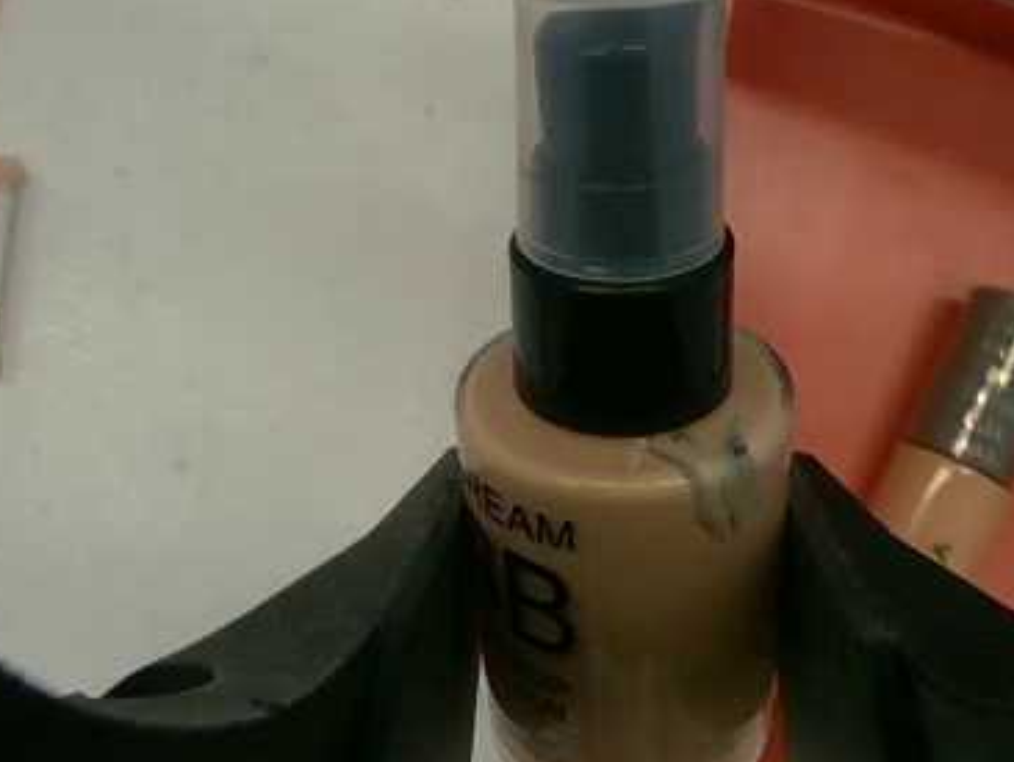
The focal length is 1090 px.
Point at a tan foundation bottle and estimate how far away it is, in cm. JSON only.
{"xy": [627, 425], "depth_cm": 10.8}
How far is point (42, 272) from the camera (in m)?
0.336
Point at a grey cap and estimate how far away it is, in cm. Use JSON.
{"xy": [984, 408], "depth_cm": 27.1}
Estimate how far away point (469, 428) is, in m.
0.113
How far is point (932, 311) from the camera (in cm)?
29.9
